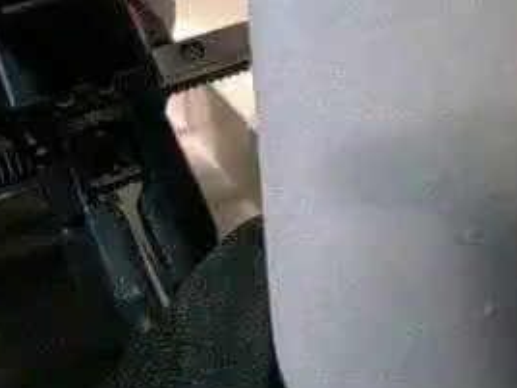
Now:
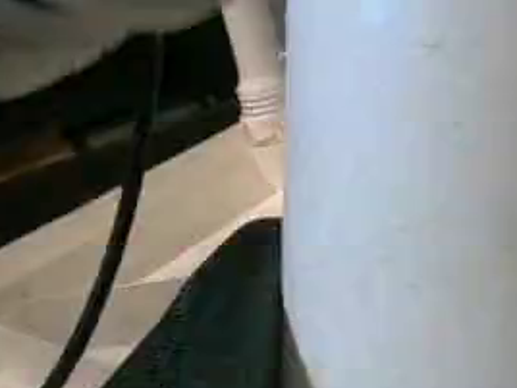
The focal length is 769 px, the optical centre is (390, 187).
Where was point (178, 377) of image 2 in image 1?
on the gripper
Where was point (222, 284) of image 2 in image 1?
on the gripper
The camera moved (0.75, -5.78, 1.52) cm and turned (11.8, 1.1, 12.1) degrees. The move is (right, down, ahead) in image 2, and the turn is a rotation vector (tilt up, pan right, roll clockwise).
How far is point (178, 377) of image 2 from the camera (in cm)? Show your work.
In image 1: it moves with the camera, so can't triangulate
Depth ≈ 7.2 cm
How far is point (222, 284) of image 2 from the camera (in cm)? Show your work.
In image 1: it moves with the camera, so can't triangulate
Depth ≈ 8.5 cm
